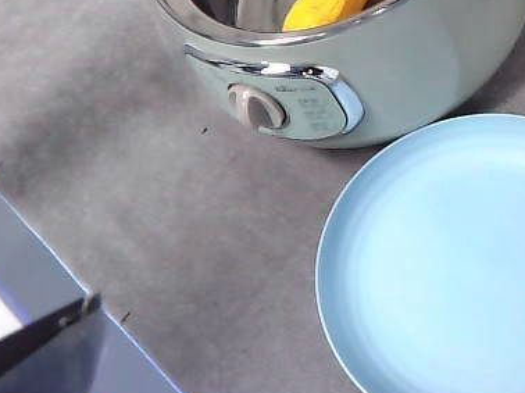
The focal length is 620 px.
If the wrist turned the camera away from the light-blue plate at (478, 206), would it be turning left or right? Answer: Left.
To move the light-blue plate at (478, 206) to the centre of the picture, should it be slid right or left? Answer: Left.
